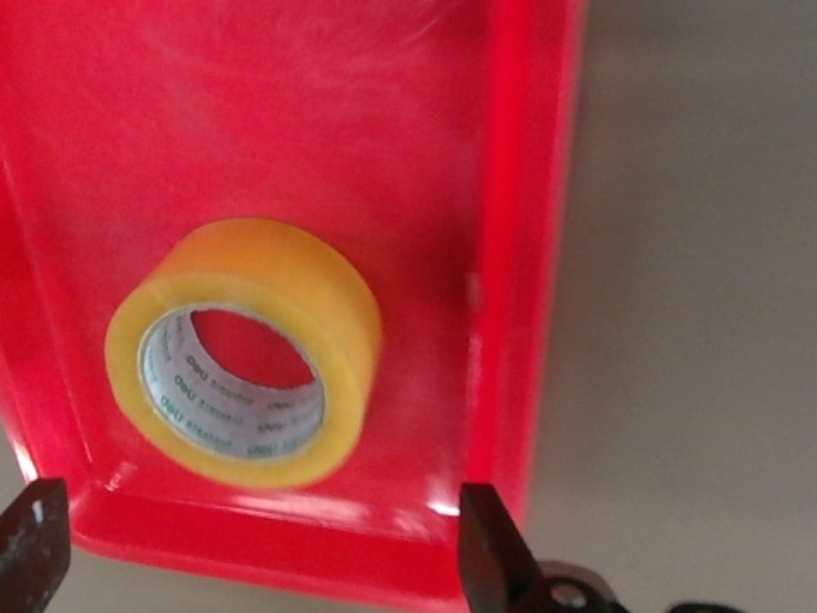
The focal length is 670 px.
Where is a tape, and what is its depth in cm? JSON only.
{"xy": [239, 433], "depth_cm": 31.0}
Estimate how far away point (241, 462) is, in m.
0.298
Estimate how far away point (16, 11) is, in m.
0.271
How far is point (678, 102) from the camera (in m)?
0.230
